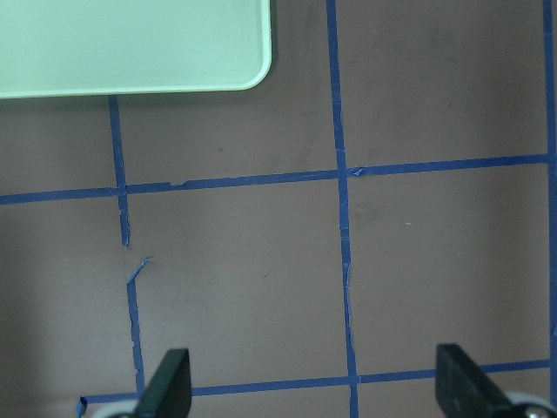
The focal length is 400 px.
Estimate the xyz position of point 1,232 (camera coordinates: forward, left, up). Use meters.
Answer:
(0.455, 0.315, -0.025)

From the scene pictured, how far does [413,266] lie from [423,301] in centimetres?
4.5

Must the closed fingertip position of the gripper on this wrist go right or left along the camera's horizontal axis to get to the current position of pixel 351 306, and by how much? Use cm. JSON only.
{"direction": "right", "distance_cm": 7.1}

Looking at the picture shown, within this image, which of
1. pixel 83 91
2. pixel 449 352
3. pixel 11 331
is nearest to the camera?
pixel 449 352

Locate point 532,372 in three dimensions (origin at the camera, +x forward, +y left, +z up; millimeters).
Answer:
(486, -306, -196)

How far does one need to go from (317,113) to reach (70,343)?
1.277 ft

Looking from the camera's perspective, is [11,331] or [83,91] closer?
[83,91]

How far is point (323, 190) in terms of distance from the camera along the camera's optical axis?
457 mm

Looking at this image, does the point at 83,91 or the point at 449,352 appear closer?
the point at 449,352

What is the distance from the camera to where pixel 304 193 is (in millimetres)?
457

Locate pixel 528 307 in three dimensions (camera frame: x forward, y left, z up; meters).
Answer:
(0.477, -0.295, -0.115)

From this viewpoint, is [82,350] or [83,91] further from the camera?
[82,350]

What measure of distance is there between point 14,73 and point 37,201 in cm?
14.0

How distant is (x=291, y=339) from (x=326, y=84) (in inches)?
11.55

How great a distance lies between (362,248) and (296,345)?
138mm

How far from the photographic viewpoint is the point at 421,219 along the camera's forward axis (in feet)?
1.52

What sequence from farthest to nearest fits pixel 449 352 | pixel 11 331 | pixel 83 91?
pixel 11 331
pixel 83 91
pixel 449 352

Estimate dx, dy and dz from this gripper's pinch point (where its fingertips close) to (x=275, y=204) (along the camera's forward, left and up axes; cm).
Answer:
(29.7, 1.7, 6.5)

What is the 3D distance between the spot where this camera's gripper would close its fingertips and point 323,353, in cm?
33.9

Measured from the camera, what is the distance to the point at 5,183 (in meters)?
0.45

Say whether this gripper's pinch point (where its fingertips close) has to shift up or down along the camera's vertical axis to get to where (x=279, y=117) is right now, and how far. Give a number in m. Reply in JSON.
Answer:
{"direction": "up", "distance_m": 0.161}

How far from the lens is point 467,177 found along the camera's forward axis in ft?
1.50

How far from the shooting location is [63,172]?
44.8cm

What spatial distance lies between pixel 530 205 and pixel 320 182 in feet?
0.80

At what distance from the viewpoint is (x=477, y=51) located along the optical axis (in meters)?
0.44

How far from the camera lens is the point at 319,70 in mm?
442

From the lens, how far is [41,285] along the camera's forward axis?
1.516 feet
